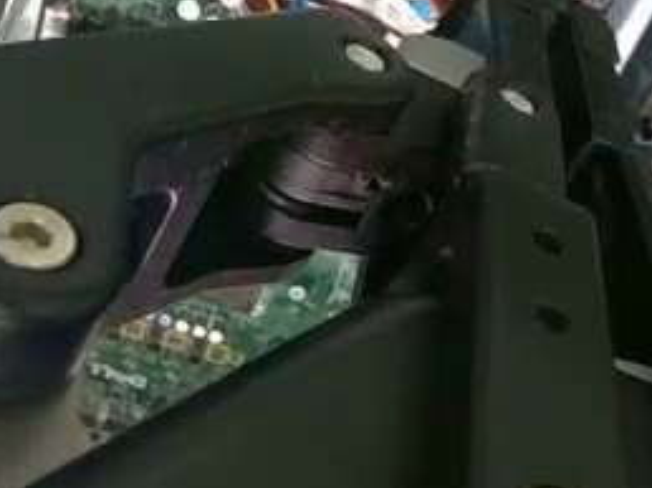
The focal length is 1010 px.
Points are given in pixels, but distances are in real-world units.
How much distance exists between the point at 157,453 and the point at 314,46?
5.4 cm

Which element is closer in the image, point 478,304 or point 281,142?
point 478,304

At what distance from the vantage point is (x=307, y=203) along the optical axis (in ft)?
0.381

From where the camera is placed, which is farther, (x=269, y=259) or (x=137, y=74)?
(x=269, y=259)

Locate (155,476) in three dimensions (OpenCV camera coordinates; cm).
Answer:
(-1.0, 1.4, 6.6)

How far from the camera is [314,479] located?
70mm

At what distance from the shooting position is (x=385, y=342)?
0.083m

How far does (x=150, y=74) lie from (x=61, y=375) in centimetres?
3.0

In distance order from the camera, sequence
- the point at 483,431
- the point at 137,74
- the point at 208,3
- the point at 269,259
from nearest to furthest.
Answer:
the point at 483,431 < the point at 137,74 < the point at 269,259 < the point at 208,3

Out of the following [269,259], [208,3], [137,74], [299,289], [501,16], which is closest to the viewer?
[137,74]

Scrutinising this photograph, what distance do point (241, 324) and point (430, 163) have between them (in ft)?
1.067

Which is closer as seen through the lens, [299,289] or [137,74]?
[137,74]

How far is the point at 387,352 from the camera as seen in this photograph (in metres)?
0.082

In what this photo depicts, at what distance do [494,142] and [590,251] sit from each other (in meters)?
0.021

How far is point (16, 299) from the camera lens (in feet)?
0.224

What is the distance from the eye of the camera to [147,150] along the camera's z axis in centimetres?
8.6

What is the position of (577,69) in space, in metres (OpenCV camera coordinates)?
(0.037, -0.025, 0.143)

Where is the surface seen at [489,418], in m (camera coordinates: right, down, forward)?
(0.011, 0.012, 0.069)

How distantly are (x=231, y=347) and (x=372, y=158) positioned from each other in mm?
337

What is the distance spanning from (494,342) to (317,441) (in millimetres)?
15

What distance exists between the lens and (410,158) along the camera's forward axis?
0.118 m

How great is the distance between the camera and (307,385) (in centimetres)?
7.6

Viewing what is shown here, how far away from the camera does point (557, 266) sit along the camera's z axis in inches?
3.42
